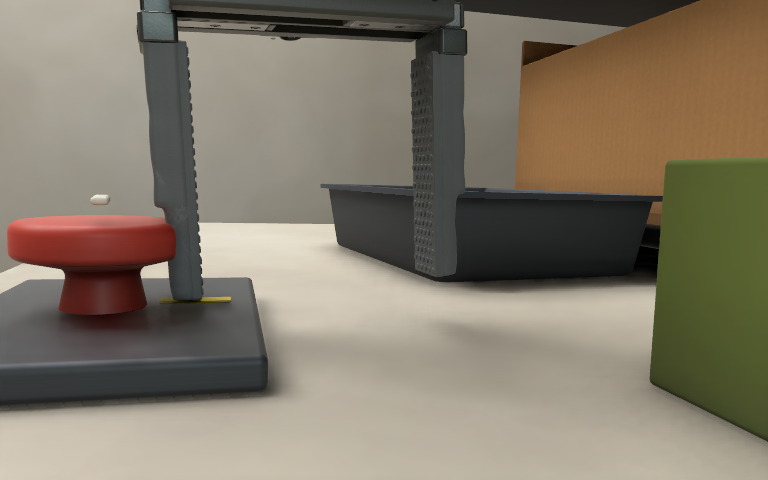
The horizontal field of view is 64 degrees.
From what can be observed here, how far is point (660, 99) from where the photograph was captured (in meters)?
0.658

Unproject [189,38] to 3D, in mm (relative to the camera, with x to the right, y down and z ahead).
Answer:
(-465, -482, 1469)

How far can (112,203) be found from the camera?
1465 millimetres

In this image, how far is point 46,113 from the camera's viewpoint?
1411 millimetres

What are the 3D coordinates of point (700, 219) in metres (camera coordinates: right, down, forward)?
(0.095, -0.006, 0.184)

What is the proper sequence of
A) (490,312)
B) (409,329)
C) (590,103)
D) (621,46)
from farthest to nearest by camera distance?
1. (590,103)
2. (621,46)
3. (490,312)
4. (409,329)

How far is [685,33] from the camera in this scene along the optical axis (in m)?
0.622

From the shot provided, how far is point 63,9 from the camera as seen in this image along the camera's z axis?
55.04 inches

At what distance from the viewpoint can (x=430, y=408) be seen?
0.587 ft

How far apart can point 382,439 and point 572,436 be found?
0.050 m

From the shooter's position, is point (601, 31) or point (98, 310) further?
point (601, 31)

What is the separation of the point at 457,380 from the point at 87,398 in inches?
4.45

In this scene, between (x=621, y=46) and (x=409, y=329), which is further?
(x=621, y=46)

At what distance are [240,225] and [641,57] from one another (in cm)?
52.6

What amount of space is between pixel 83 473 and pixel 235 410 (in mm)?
46

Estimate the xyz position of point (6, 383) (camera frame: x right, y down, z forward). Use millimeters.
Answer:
(-104, 39, 169)

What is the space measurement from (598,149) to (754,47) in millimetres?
242

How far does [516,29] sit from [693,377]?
1622 millimetres

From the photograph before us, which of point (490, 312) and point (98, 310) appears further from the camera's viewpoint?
point (490, 312)

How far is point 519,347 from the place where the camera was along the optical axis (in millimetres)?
248

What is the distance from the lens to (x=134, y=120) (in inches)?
57.40

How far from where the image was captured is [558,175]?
2.828 ft

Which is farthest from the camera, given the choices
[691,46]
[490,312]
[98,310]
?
[691,46]
